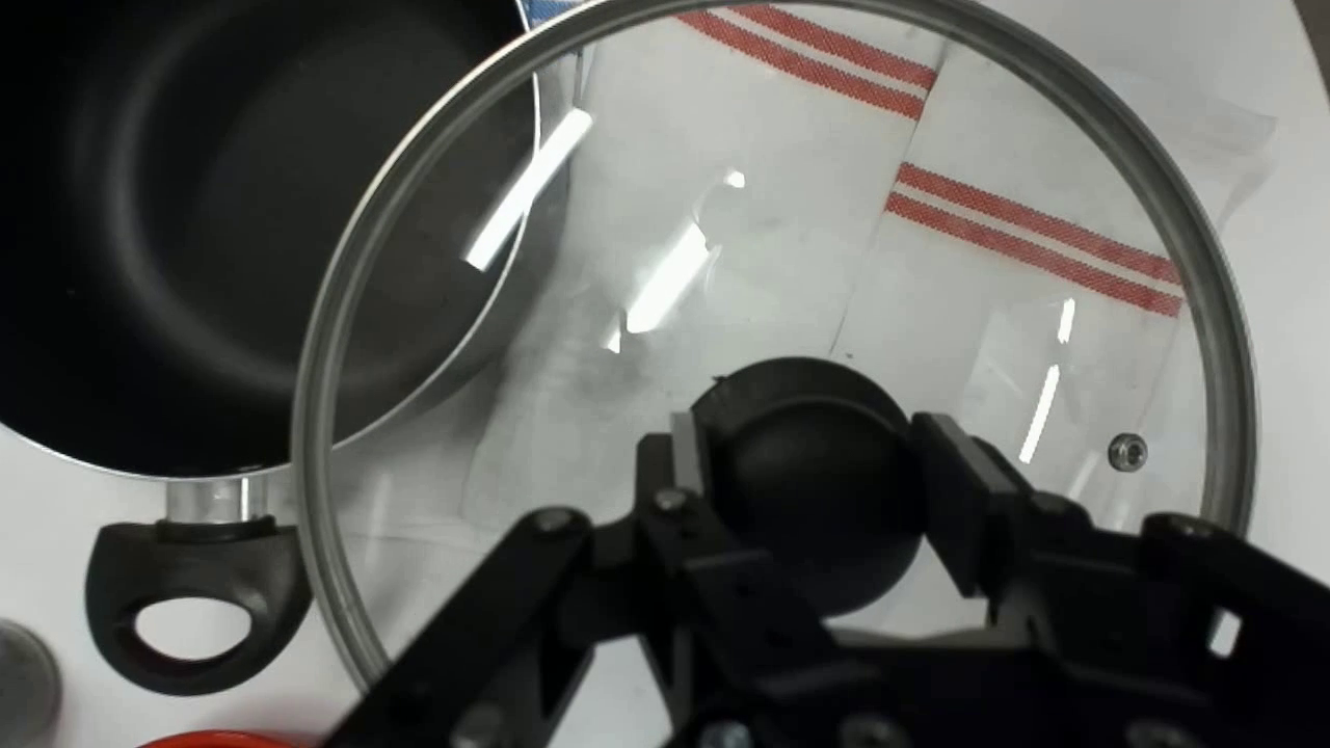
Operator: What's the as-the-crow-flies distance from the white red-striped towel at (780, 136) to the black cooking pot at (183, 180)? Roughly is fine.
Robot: About 28 cm
